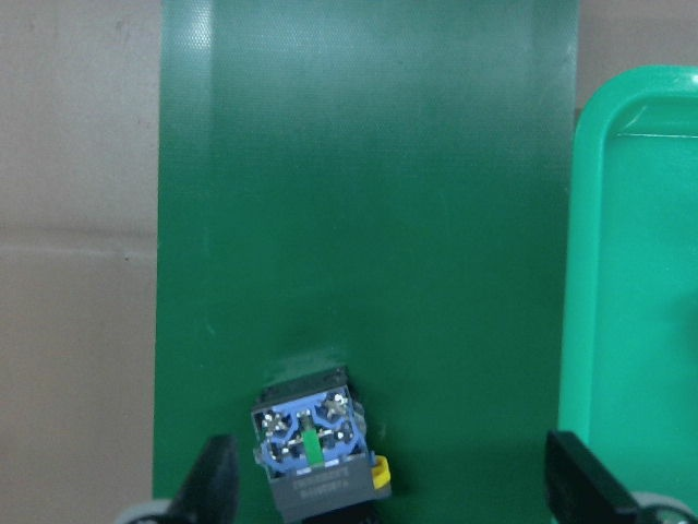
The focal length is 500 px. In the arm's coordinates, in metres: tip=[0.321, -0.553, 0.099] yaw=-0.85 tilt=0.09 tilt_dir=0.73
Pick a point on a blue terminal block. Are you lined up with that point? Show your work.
Blue terminal block: pixel (316, 457)
Where the gripper would land: (384, 423)
Offset right in the picture ≈ -0.024 m
Offset up in the picture ≈ -0.004 m
Picture right, in the arm's axes = (cos(yaw), sin(yaw)) = (cos(-0.85), sin(-0.85)) = (0.660, -0.751)
Picture up, in the arm's axes = (-sin(yaw), cos(yaw)) = (0.751, 0.660)
Move = offset right · picture right + offset up · picture up = -0.024 · (0.660, -0.751) + (-0.004) · (0.751, 0.660) = (-0.019, 0.015) m
Goal = tip + move = (0.321, -0.553) + (-0.019, 0.015) = (0.302, -0.538) m
Distance to move = √((-0.019)² + 0.015²) = 0.024 m
Lined up (within 0.02 m)? 0.024 ≥ 0.02, so no
